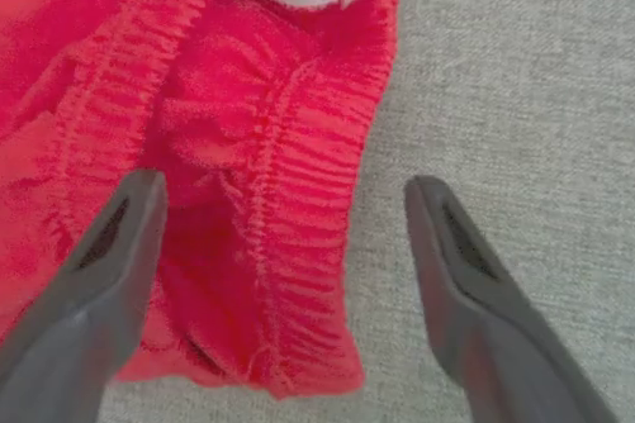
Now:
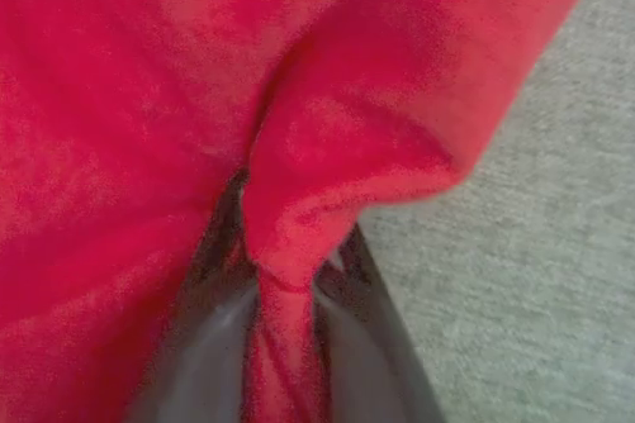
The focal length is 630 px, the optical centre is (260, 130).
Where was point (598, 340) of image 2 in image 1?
[460, 159]
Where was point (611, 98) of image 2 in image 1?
out of view
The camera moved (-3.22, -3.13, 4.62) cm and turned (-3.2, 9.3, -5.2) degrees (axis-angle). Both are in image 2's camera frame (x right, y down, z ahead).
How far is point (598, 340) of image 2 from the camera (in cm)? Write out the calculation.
Same point in image 1: (460, 159)
Lens distortion: small
With the camera's turn undone = (460, 159) rotated by (3.2, -9.3, 5.2) degrees = (350, 136)
Shift in x = 350 - 598 = -248 px
Pixels from centre = 350 - 260 = 90 px
Depth = (focal length · move right - pixels from centre · move ahead) / shift = (630 · (-3.22) - 90 · 4.62) / (-248) = (-2028.6 - 415.8) / (-248) = -2444.4 / (-248) = 9.9 cm
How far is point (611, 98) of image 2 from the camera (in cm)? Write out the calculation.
Same point in image 1: out of view, so can't triangulate
Estimated depth ≈ 10.0 cm
